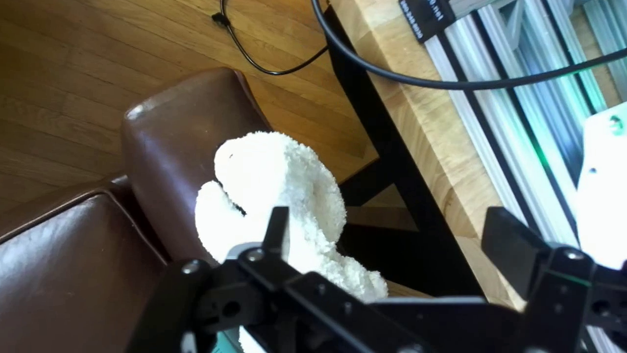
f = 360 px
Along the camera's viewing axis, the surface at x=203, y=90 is 12 inches out.
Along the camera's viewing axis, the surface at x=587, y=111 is 11 inches out.
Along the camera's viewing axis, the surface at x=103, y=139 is 33 inches out.
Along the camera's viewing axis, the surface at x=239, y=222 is 10 inches out.
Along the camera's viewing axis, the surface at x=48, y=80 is 32 inches out.
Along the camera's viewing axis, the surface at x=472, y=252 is 12 inches out.
